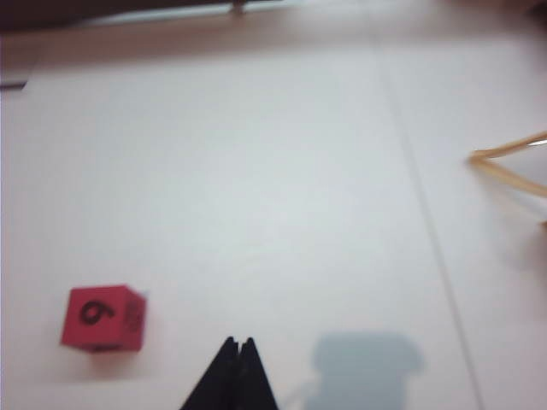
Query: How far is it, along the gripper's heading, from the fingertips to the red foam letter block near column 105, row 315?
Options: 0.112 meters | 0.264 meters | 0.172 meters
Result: 0.172 meters
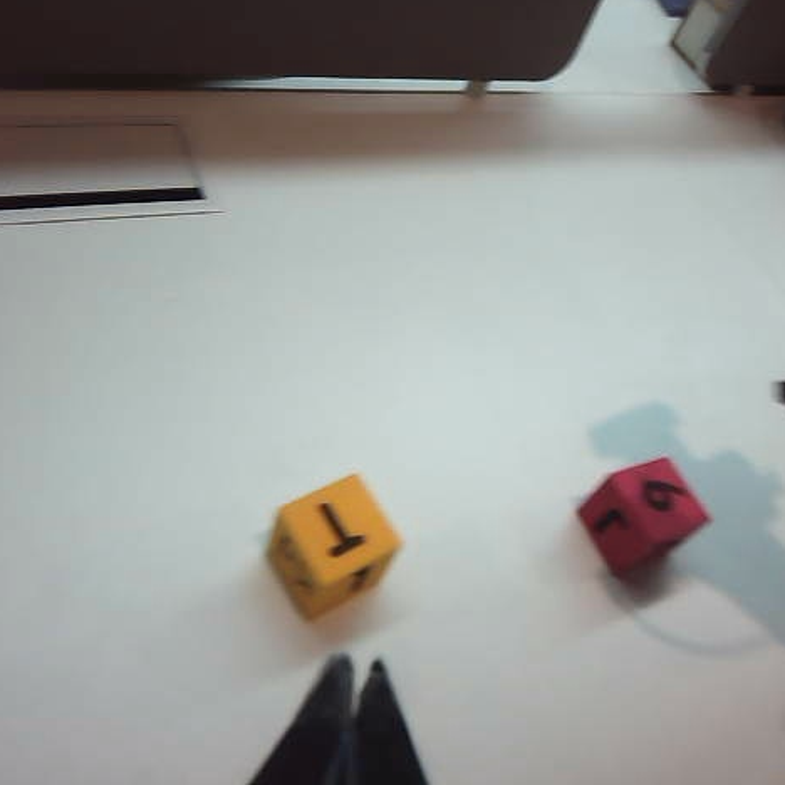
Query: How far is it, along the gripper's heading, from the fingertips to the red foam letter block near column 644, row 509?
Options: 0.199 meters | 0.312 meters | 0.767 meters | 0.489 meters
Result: 0.312 meters
